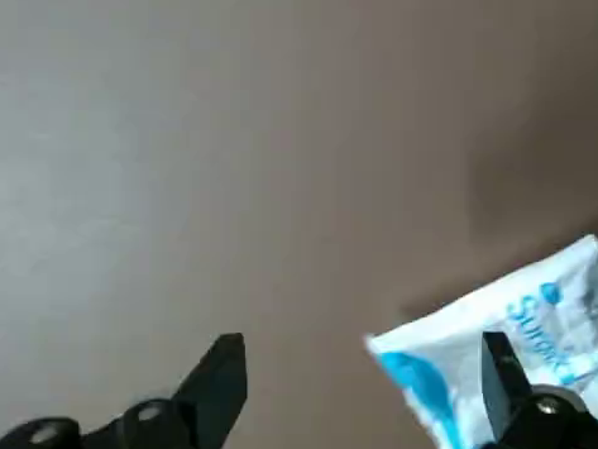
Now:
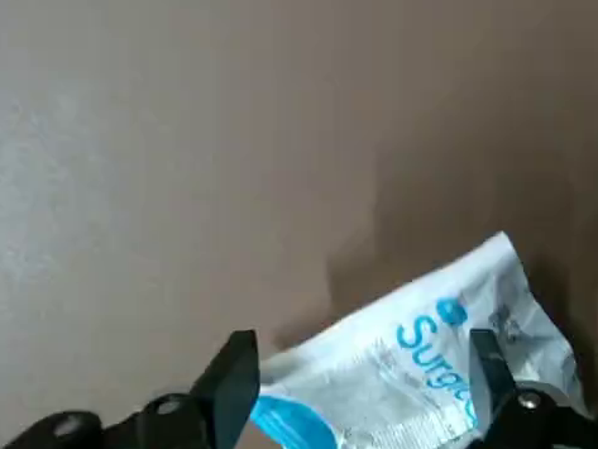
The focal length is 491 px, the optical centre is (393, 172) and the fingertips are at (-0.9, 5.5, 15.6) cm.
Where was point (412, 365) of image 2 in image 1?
[517, 333]
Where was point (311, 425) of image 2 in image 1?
[430, 378]
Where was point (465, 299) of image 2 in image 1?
[561, 283]
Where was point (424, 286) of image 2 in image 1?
[528, 273]
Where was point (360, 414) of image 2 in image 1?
[471, 370]
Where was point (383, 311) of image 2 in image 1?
[495, 291]
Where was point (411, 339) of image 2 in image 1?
[518, 312]
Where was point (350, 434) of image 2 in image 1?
[461, 386]
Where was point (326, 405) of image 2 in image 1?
[445, 362]
